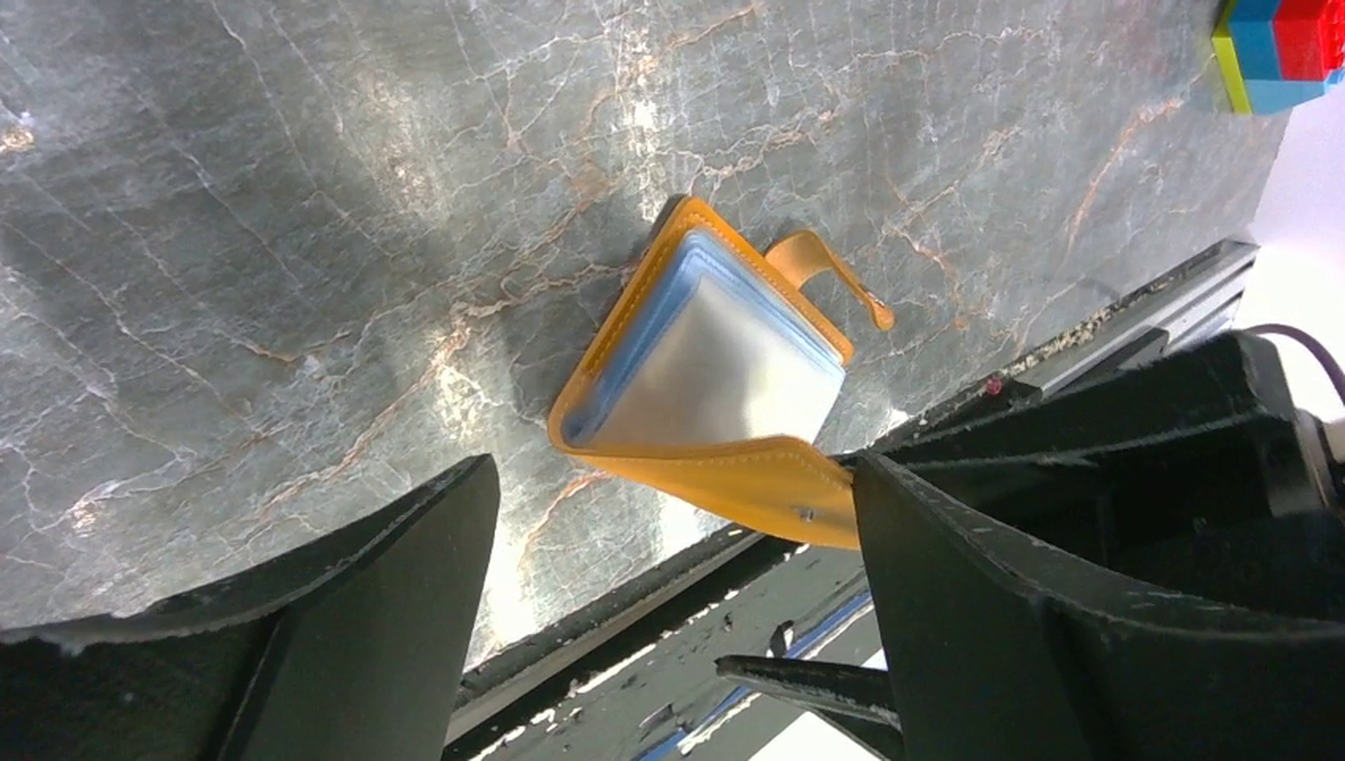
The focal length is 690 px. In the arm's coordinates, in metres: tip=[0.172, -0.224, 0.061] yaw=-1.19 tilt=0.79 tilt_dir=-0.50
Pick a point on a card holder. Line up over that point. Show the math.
Card holder: at (712, 333)
Going straight down, the gripper lands at: (554, 387)
Gap right in the picture ≈ 0.047 m
Gap up in the picture ≈ 0.008 m
Picture right, in the arm's axes = (cos(yaw), sin(yaw)) = (cos(-1.19), sin(-1.19)) = (0.372, -0.928)
Picture up, in the arm's axes = (-sin(yaw), cos(yaw)) = (0.928, 0.372)
Move = gap right × picture right + gap up × picture up = 0.047 × (0.372, -0.928) + 0.008 × (0.928, 0.372) = (0.025, -0.041) m
Target = tip + move = (0.172, -0.224) + (0.025, -0.041) = (0.197, -0.265) m
Length of the move = √(0.025² + (-0.041)²) = 0.048 m
Lined up before moving (within 0.02 m)? 0.048 ≥ 0.02, so no
